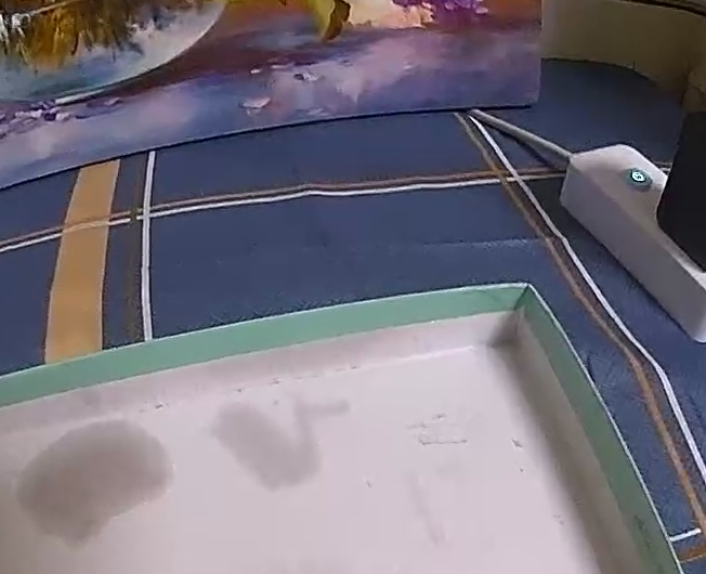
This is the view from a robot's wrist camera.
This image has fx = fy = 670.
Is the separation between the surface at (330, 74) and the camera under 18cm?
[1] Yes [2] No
2
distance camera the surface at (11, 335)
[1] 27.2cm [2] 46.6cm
1
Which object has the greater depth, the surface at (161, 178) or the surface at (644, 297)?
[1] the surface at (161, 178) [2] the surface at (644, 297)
1
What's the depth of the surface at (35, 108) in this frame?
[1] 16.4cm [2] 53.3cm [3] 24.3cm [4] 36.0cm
4
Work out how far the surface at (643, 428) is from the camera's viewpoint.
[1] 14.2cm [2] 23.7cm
2
